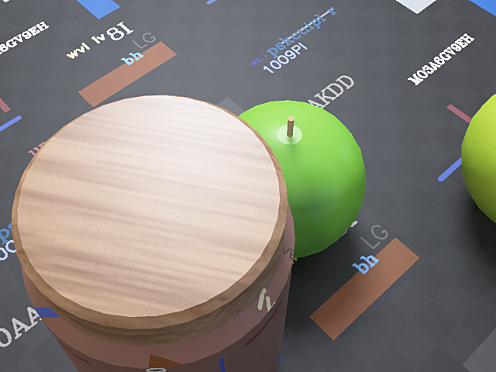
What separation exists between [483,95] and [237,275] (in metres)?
0.262

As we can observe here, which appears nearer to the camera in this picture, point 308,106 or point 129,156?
point 129,156

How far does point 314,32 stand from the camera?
38.6 cm

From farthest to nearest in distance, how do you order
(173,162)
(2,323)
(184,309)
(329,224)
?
(2,323), (329,224), (173,162), (184,309)

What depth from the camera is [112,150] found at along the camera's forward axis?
163 mm

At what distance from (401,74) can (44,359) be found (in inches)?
9.46

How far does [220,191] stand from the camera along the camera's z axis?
0.512 ft

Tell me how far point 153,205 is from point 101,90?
8.76 inches

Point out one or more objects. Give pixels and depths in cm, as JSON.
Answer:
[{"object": "jar", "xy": [158, 239], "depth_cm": 14.9}]

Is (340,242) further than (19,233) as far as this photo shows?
Yes

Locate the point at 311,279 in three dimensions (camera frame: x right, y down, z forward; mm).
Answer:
(29, 43, 297)

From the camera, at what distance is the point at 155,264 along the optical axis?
14.5 centimetres

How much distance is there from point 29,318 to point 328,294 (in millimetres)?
134

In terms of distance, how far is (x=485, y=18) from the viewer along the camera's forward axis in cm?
39.2

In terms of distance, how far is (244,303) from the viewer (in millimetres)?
150

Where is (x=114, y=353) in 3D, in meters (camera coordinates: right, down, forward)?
(-0.032, 0.040, 0.152)

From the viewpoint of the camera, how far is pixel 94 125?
167 millimetres

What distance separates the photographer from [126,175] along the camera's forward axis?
0.159 meters
